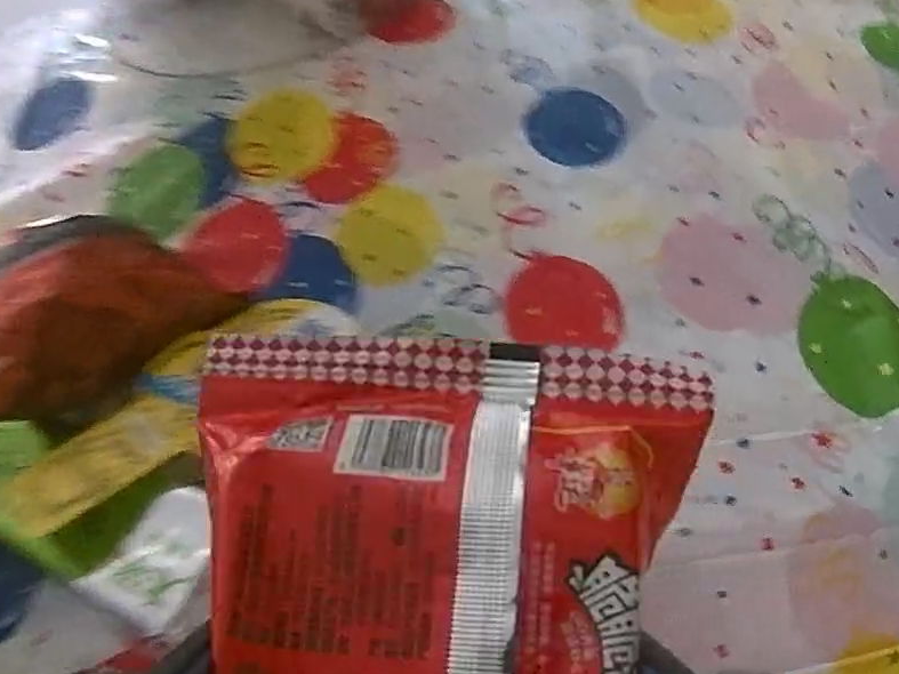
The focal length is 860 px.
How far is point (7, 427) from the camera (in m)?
0.259
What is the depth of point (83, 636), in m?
0.240
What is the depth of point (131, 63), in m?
0.371
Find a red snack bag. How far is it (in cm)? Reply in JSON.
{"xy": [444, 577], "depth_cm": 12.5}
